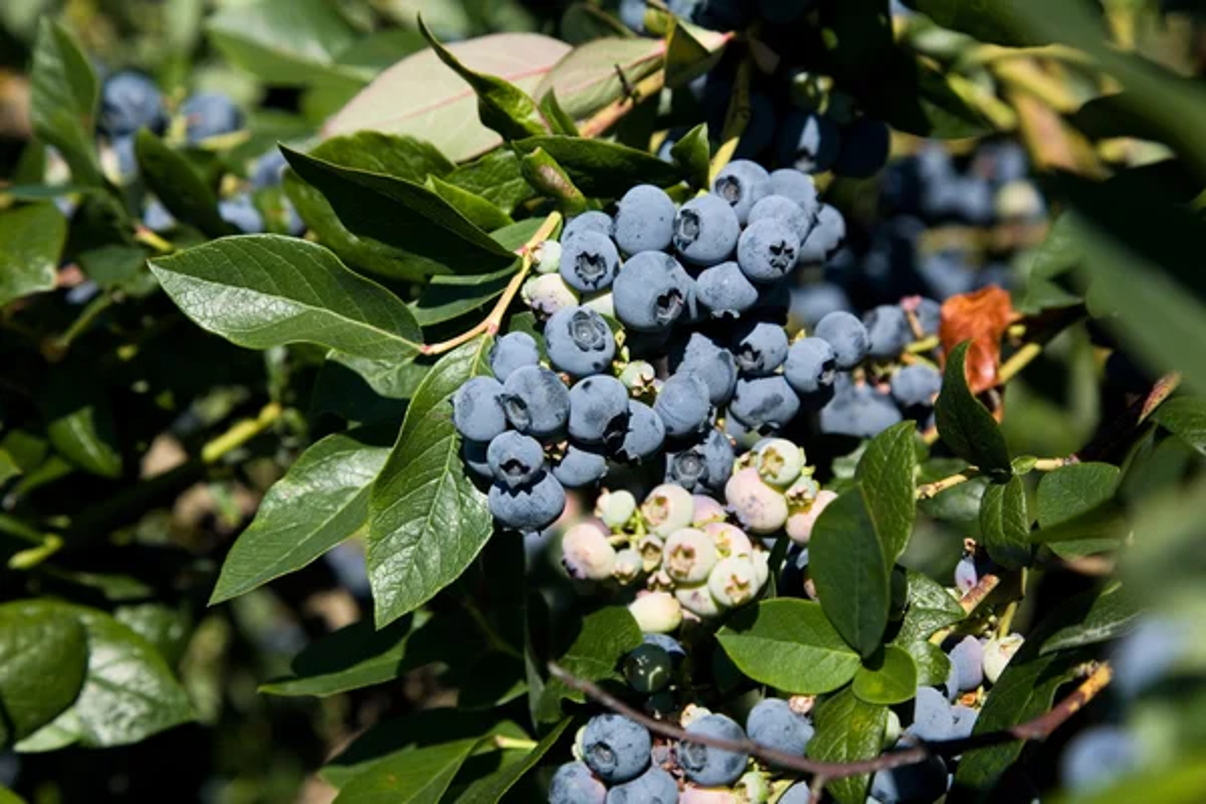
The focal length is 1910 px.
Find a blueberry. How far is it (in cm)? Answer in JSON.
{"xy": [527, 503], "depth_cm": 38.5}
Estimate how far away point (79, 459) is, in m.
0.533
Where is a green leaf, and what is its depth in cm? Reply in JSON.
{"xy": [427, 497], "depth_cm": 39.4}
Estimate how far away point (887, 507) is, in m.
0.386
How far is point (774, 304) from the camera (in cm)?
41.7
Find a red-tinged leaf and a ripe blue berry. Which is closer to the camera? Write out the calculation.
Red-tinged leaf: at (979, 330), depth ≈ 50.4 cm
Ripe blue berry: at (652, 292), depth ≈ 38.5 cm
Compare the depths: 38.5 < 50.4
Closer: ripe blue berry
